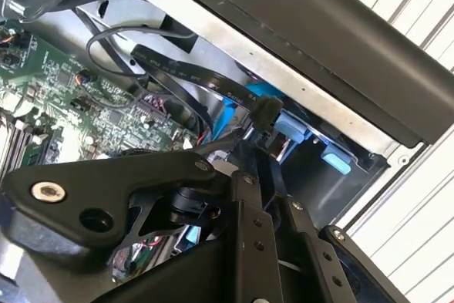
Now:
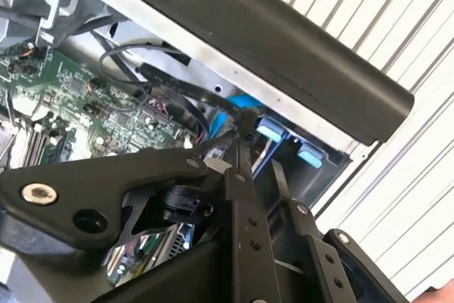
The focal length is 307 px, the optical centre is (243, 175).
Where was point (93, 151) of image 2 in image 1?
[82, 152]
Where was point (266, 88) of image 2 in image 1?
[288, 74]
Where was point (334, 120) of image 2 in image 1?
[371, 116]
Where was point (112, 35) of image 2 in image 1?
[101, 16]
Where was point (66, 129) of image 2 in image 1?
[52, 127]
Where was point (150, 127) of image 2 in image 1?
[146, 126]
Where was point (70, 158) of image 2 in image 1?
[56, 159]
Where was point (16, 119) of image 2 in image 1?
out of view
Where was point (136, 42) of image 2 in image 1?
[130, 24]
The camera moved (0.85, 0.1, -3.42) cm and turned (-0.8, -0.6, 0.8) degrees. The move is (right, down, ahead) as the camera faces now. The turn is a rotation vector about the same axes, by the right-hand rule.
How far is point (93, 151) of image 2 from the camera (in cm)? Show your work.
In image 1: (82, 152)
Lens distortion: small
Corrected for the turn = (82, 152) rotated by (0.8, 0.6, -0.8) degrees = (86, 150)
Disparity in x = 86 - 93 = -7 px, too small to triangulate
Depth by eye ≈ 36.1 cm
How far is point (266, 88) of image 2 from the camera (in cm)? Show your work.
In image 1: (288, 74)
Lens distortion: small
Corrected for the turn = (288, 74) rotated by (0.8, 0.6, -0.8) degrees = (290, 68)
Disparity in x = 290 - 266 = 24 px
Pixels from centre = 290 - 243 = 47 px
Depth = (focal length * move right - pixels from centre * move ahead) / disparity = (307 * 0.85 - 47 * (-3.42)) / 24 = (260.95 - (-160.74)) / 24 = 421.69 / 24 = 17.6 cm
